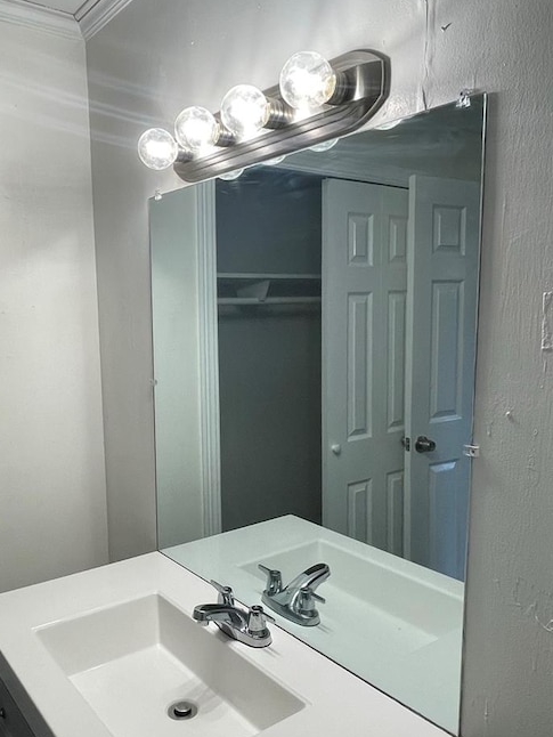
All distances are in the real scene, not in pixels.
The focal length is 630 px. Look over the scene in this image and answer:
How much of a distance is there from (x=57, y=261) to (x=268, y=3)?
3.07 ft

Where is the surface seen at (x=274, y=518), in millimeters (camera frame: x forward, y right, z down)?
(1410, -6, 337)

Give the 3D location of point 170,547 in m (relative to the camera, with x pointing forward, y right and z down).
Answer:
(1.67, -0.29, 0.48)

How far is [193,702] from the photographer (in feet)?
4.04

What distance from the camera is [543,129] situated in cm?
83

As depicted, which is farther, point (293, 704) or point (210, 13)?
point (210, 13)

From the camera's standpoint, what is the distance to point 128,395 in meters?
1.81

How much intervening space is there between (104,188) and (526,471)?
1.43 meters

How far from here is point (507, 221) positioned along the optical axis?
88cm

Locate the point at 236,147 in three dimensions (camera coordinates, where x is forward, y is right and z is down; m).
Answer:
(1.33, -0.08, -0.46)

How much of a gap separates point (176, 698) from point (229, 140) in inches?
44.8

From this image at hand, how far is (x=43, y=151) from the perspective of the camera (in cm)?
179

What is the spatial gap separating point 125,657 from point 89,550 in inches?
24.0

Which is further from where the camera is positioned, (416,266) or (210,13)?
(210,13)

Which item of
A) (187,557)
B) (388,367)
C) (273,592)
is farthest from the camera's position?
(187,557)

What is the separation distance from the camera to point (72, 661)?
1.31 m

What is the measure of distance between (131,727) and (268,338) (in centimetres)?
82

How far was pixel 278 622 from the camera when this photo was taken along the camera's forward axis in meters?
1.29

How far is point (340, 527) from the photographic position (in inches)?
49.2

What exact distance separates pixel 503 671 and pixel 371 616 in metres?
0.32

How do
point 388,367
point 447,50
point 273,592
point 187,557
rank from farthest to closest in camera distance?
point 187,557 → point 273,592 → point 388,367 → point 447,50

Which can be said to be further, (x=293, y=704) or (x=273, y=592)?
(x=273, y=592)

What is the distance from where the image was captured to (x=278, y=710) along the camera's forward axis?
1.10 meters
